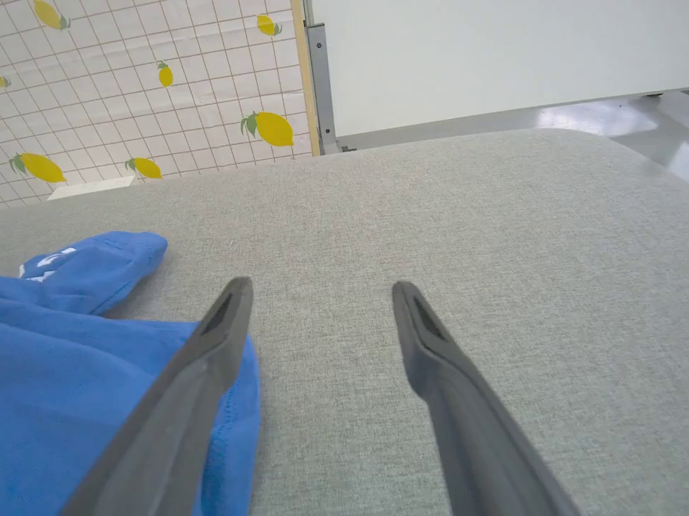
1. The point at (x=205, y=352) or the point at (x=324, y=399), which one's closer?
Closer: the point at (x=205, y=352)
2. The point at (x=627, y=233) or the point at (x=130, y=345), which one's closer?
Closer: the point at (x=130, y=345)
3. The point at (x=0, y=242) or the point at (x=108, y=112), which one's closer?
Closer: the point at (x=0, y=242)
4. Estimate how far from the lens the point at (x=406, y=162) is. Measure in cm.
Its depth is about 35.2cm.
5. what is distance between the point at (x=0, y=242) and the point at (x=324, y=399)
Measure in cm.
Estimated: 34.8cm.
